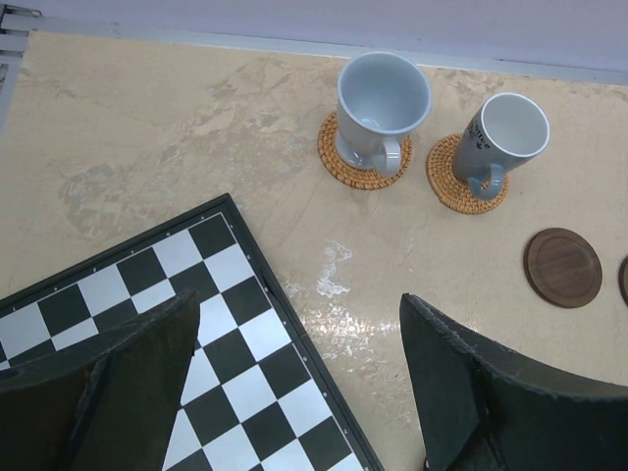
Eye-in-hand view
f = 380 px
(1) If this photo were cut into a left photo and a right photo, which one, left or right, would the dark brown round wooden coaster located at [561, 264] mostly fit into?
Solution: Right.
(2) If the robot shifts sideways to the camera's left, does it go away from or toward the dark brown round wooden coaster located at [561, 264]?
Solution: Away from.
